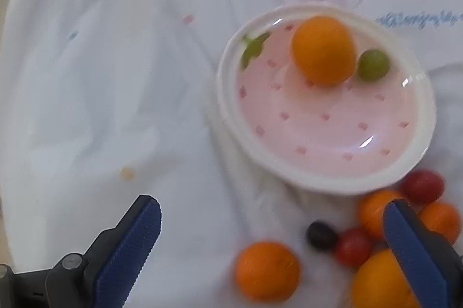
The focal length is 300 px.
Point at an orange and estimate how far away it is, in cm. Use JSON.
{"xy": [323, 51], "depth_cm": 23.9}
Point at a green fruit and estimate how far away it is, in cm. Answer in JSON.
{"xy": [374, 63], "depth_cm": 26.7}
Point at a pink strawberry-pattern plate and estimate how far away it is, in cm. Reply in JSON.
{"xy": [353, 137], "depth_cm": 25.3}
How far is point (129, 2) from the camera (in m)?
0.284
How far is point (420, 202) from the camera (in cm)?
21.5
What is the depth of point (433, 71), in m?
0.283
